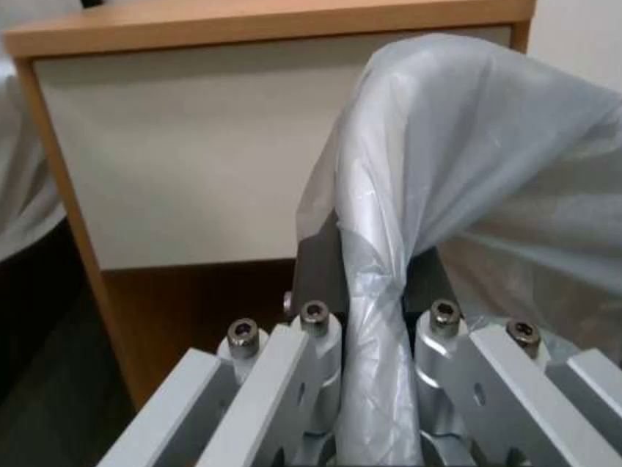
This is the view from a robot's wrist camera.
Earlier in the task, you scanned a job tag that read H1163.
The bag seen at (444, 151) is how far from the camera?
Seen from the camera, the bag seen at (444, 151) lies at a depth of 11.4 centimetres.

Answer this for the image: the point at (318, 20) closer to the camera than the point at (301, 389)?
no

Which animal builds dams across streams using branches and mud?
The beaver

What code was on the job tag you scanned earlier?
The job tag read H1163.

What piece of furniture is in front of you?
There is a wooden cabinet with a pale front panel in front of you.

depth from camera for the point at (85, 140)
The photo places the point at (85, 140) at a depth of 29.6 centimetres.

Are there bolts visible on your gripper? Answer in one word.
Yes

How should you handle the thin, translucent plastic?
Grip it gently and move slowly so that it doesn't tear or snag.

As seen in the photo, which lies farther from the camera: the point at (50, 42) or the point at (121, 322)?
Depth comparison of the point at (50, 42) and the point at (121, 322): the farther is the point at (121, 322).

